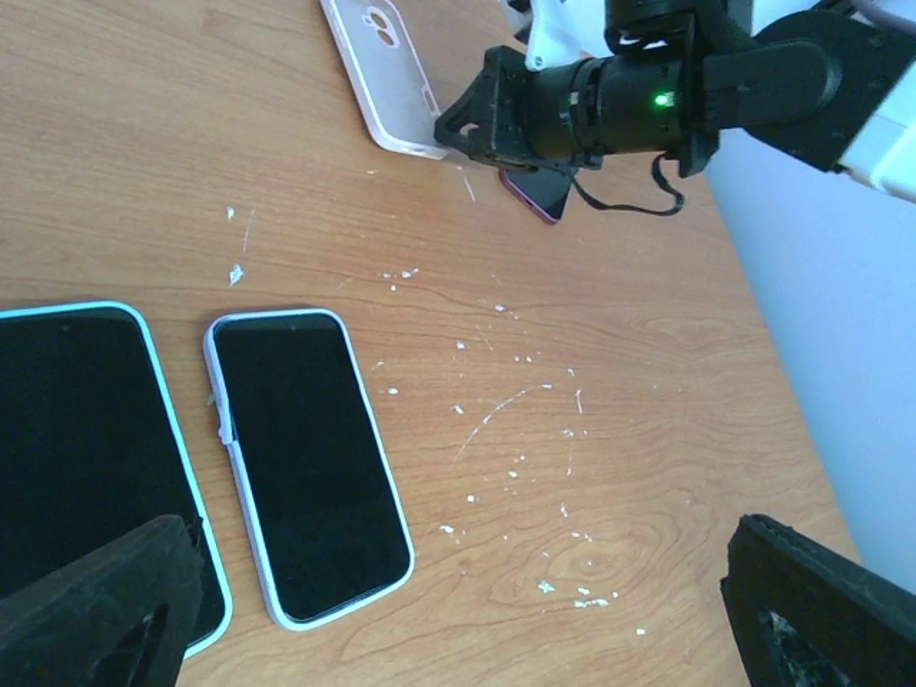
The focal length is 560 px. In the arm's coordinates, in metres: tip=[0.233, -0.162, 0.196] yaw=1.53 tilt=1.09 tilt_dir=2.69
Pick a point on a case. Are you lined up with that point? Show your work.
Case: pixel (379, 57)
Spot straight below the gripper: (176, 612)
Error right in the picture ≈ 0.053 m
Error up in the picture ≈ 0.392 m
Picture right, in the arm's axes = (cos(yaw), sin(yaw)) = (cos(1.53), sin(1.53)) = (0.041, 0.999)
Picture up, in the arm's axes = (-sin(yaw), cos(yaw)) = (-0.999, 0.041)
Move = error right × picture right + error up × picture up = 0.053 × (0.041, 0.999) + 0.392 × (-0.999, 0.041) = (-0.389, 0.069) m
Target = tip + move = (0.233, -0.162) + (-0.389, 0.069) = (-0.156, -0.093) m
Length of the move = √((-0.389)² + 0.069²) = 0.395 m
Lined up (within 0.02 m)? 0.395 ≥ 0.02, so no
